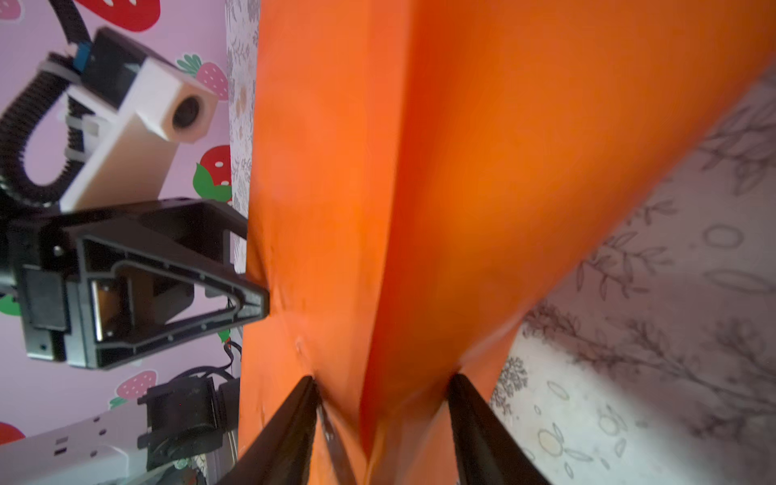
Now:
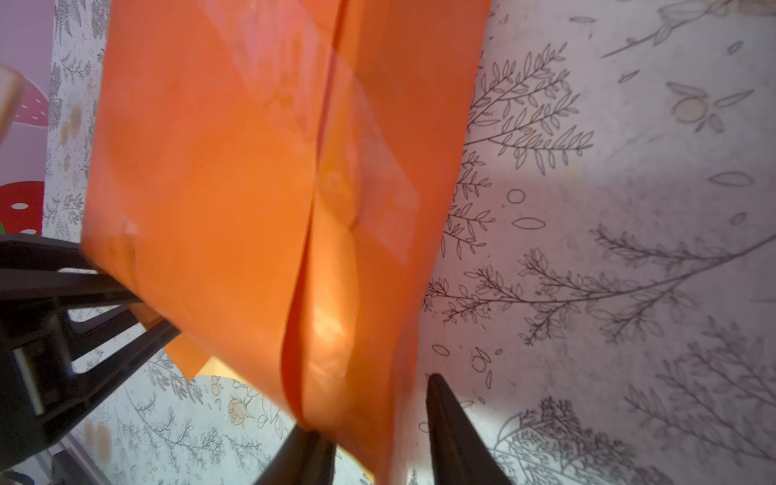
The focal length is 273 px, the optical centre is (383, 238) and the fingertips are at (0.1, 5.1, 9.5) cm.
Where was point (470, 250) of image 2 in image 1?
[621, 293]
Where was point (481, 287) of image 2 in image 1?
[629, 342]
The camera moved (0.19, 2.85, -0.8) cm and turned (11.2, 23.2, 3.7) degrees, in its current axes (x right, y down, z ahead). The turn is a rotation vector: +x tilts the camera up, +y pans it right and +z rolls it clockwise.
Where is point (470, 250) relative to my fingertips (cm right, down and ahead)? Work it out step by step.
In image 1: (621, 293)
Lens distortion: small
Corrected for the turn = (621, 293) rotated by (-11.2, -23.2, -3.7) degrees = (481, 323)
Disparity in y = 323 − 250 = 73 px
Pixels from centre = 323 − 238 = 85 px
Depth = (focal length × move down − pixels from centre × move ahead) ÷ disparity = (273 × 2.85 − 85 × (-0.8)) ÷ 73 = (778.05 − (-68)) ÷ 73 = 846.05 ÷ 73 = 11.6 cm
Right of the camera = (x − centre x) × depth ÷ focal length = (470 − 383) × 11.6 ÷ 273 = 3.7 cm
Down from the camera = (y − centre y) × depth ÷ focal length = (250 − 238) × 11.6 ÷ 273 = 0.5 cm
From the fingertips = (right, down, depth) − fingertips = (3.7, 0.5, 11.6) − (0.1, 5.1, 9.5) = (3.6, -4.6, 2.1) cm
Between the fingers? no
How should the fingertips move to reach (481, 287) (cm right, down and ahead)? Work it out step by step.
In image 1: (629, 342)
Lens distortion: small
Corrected for the turn = (629, 342) rotated by (-11.2, -23.2, -3.7) degrees = (493, 365)
Disparity in y = 365 − 287 = 78 px
Pixels from centre = 365 − 238 = 127 px
Depth = (focal length × move down − pixels from centre × move ahead) ÷ disparity = (273 × 2.85 − 127 × (-0.8)) ÷ 78 = (778.05 − (-101.6)) ÷ 78 = 879.65 ÷ 78 = 11.3 cm
Right of the camera = (x − centre x) × depth ÷ focal length = (481 − 383) × 11.3 ÷ 273 = 4.1 cm
Down from the camera = (y − centre y) × depth ÷ focal length = (287 − 238) × 11.3 ÷ 273 = 2.0 cm
From the fingertips = (right, down, depth) − fingertips = (4.1, 2.0, 11.3) − (0.1, 5.1, 9.5) = (4.0, -3.1, 1.8) cm
Between the fingers? no
